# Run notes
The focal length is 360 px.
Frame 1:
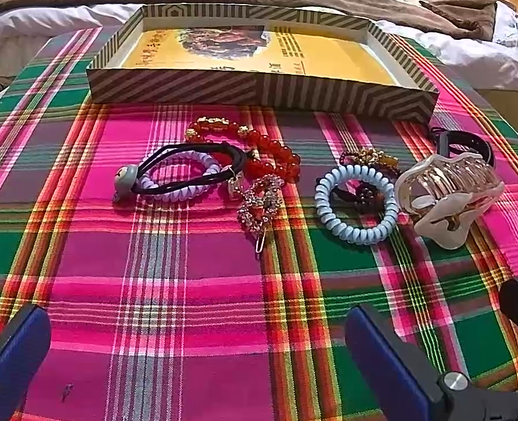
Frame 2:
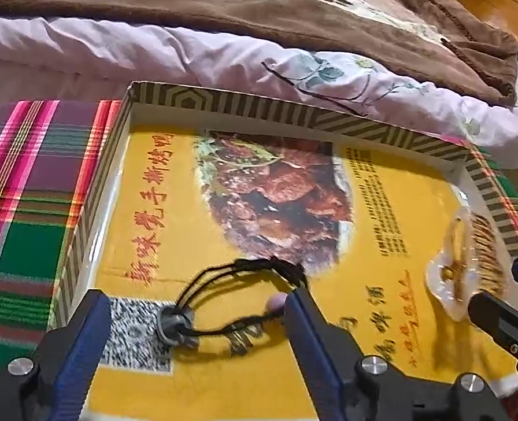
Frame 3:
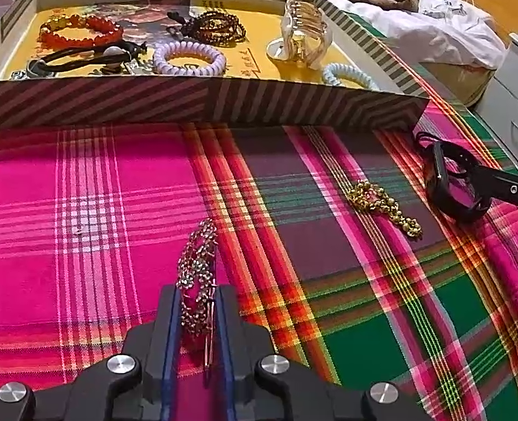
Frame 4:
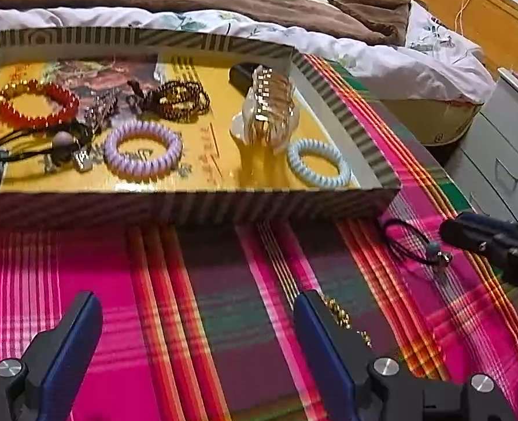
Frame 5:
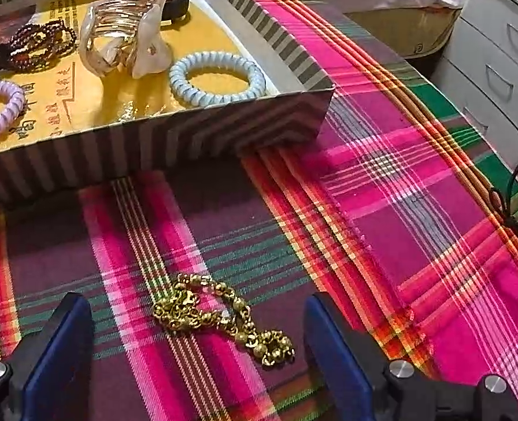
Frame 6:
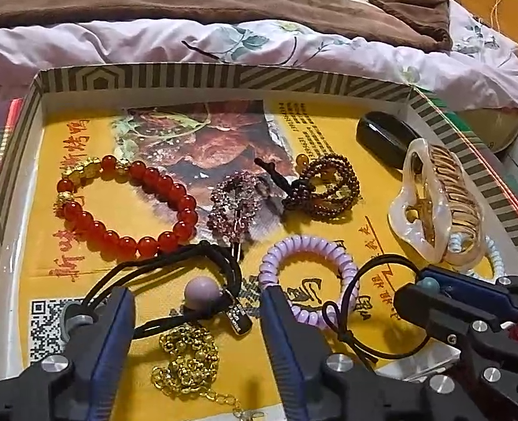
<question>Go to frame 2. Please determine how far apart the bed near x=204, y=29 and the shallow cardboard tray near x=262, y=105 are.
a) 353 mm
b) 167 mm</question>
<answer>a</answer>
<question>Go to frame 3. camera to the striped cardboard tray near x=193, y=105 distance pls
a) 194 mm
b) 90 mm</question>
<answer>a</answer>
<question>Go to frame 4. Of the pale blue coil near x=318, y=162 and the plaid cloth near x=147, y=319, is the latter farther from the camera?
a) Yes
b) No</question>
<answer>b</answer>
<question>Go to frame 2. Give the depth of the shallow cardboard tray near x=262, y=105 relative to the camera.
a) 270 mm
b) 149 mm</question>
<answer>a</answer>
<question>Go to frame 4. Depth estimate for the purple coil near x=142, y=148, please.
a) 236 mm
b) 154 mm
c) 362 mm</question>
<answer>a</answer>
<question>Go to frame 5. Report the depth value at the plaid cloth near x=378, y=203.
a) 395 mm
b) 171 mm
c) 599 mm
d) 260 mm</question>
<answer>b</answer>
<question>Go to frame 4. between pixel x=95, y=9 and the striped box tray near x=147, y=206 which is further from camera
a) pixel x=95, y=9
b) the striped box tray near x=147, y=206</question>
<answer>a</answer>
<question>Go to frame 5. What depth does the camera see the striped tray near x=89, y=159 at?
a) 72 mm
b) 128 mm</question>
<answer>b</answer>
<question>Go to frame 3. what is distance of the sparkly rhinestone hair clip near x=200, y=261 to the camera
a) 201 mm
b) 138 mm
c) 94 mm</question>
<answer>b</answer>
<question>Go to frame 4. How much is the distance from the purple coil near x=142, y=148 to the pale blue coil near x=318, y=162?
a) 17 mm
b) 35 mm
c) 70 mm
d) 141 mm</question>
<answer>d</answer>
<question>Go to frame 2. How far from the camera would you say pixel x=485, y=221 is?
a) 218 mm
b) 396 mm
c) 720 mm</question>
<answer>a</answer>
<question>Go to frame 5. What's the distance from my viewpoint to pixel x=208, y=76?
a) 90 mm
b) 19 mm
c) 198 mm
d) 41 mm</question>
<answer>c</answer>
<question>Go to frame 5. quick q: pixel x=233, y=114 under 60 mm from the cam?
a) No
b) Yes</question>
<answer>a</answer>
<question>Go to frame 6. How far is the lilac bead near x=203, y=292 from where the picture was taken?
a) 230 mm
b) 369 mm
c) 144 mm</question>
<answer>c</answer>
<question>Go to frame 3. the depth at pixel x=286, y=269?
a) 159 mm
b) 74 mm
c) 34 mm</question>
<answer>a</answer>
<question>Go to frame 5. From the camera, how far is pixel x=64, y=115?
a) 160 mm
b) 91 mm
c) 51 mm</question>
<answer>a</answer>
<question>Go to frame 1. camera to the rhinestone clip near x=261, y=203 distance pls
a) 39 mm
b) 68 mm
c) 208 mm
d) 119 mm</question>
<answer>c</answer>
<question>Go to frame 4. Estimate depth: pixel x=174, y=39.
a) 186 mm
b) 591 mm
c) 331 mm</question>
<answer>c</answer>
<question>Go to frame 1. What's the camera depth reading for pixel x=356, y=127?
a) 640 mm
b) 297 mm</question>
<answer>b</answer>
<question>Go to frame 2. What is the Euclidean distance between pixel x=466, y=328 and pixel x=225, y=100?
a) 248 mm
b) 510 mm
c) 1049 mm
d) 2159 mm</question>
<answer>a</answer>
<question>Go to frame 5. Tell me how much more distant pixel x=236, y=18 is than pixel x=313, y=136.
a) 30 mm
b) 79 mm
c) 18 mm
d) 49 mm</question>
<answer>d</answer>
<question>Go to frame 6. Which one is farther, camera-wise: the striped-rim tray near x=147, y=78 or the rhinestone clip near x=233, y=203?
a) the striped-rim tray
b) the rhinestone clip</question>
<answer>a</answer>
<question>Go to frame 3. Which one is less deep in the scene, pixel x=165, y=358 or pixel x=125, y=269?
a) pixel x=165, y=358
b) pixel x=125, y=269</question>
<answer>a</answer>
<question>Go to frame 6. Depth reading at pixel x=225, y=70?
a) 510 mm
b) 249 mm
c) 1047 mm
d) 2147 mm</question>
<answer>b</answer>
